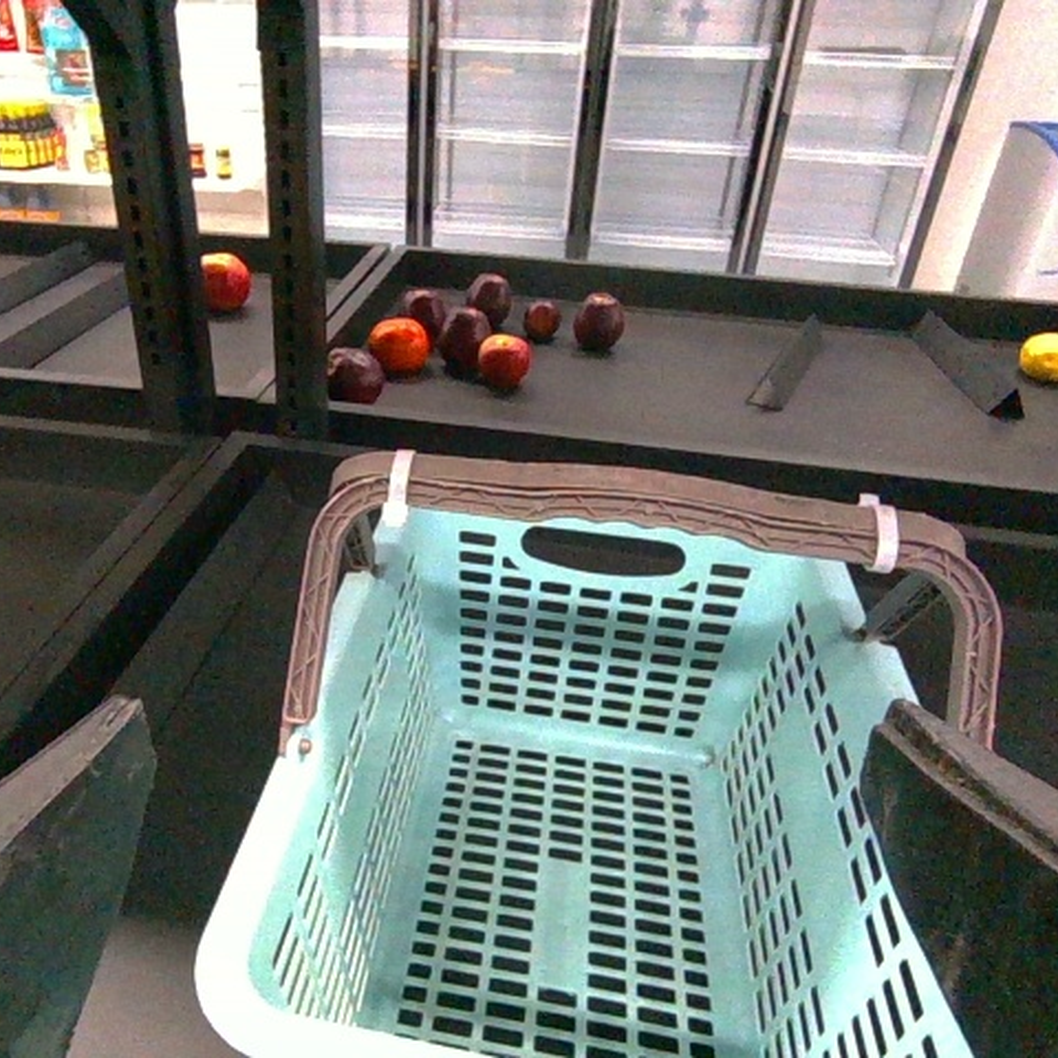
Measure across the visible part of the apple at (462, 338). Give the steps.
True size ≈ 9.1 cm
Edges: (450, 369), (475, 310)
Size in pixels = sqrt((475 - 450)^2 + (369 - 310)^2) = 64 px
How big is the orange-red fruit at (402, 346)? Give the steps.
True size ≈ 8.7 cm
Edges: (369, 346), (430, 346)
Size in pixels = 430 - 369 = 61 px
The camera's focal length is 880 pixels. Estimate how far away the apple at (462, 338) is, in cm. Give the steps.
Distance = focal length * true size / size in pixels = 880 * 9.1 / 64 = 125.1 cm
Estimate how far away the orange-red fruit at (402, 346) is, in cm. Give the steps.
Distance = focal length * true size / size in pixels = 880 * 8.7 / 61 = 125.5 cm
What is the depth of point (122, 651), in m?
0.711
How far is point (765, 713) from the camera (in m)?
0.559
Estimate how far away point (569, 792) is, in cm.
61.1
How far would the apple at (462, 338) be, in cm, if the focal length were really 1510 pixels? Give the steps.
Distance = focal length * true size / size in pixels = 1510 * 9.1 / 64 = 214.7 cm
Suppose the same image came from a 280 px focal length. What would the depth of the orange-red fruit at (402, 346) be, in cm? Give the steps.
Distance = focal length * true size / size in pixels = 280 * 8.7 / 61 = 39.9 cm
